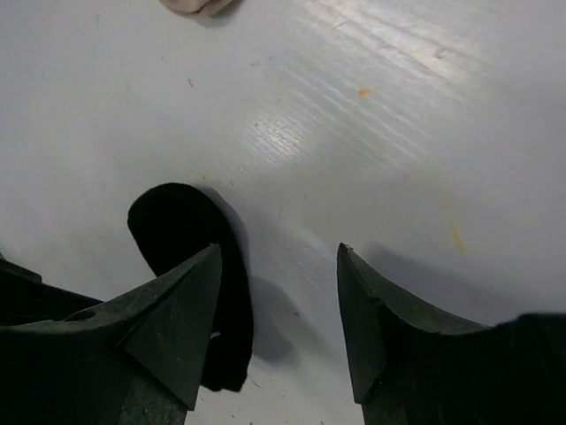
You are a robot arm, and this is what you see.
Can you tell how far the spot at (483, 147) is from the camera? -> Roughly 12.8 centimeters.
Can you tell how far the spot at (70, 129) is from the camera? -> Roughly 29.5 centimeters.
Can you tell how far the spot at (72, 308) is from the camera? -> Roughly 17.6 centimeters.
Can you tell how far the spot at (198, 149) is from the camera? -> Roughly 21.2 centimeters.
